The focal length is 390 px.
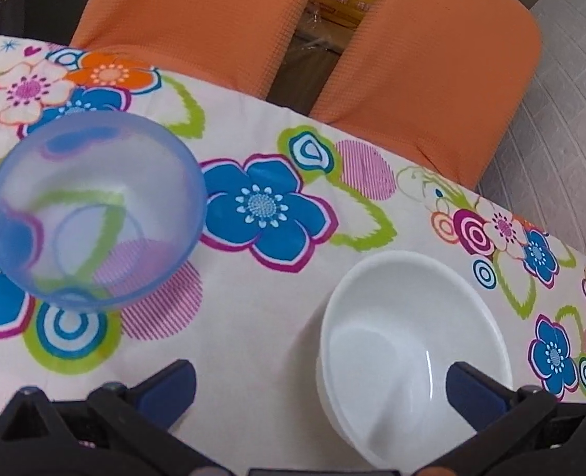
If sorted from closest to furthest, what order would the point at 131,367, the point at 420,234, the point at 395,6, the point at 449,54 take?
the point at 131,367 < the point at 420,234 < the point at 395,6 < the point at 449,54

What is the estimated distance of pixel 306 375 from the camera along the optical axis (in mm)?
186

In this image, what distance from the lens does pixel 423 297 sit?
197 mm

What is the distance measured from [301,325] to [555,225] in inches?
27.67

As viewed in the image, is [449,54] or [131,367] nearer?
[131,367]

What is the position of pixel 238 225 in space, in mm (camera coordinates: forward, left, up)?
(217, 31, 7)

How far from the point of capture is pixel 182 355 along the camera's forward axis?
0.552ft

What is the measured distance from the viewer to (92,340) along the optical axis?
0.155m

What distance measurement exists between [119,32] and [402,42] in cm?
50.1

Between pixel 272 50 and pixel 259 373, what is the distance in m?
0.548

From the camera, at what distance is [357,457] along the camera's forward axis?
6.72 inches

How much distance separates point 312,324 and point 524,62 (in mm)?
724

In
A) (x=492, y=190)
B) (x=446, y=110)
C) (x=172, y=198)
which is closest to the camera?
(x=172, y=198)

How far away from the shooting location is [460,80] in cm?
64.3

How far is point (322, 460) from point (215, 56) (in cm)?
62.0

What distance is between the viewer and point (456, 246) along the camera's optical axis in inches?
11.21

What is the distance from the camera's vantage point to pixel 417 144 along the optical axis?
0.730m

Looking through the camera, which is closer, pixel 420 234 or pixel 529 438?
pixel 529 438

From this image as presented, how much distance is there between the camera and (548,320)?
0.292 metres

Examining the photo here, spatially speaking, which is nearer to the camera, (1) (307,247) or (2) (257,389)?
(2) (257,389)

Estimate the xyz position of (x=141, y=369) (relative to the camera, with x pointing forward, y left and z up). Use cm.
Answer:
(15.7, 6.9, -5.7)

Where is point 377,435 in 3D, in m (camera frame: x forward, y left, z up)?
(0.176, -0.042, -0.101)

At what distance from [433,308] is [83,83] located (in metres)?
0.269
